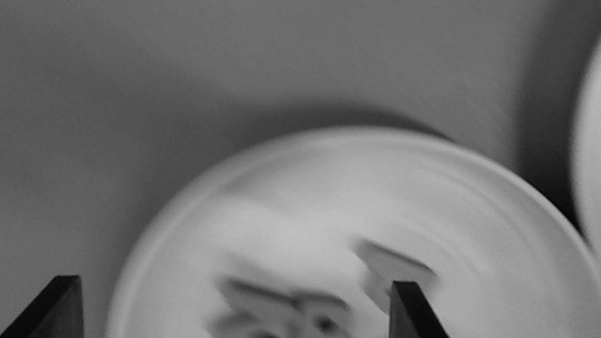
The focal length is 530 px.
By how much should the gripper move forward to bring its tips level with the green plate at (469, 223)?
1.8 inches
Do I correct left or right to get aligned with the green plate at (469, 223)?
Right
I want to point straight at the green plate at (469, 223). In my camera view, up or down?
Up
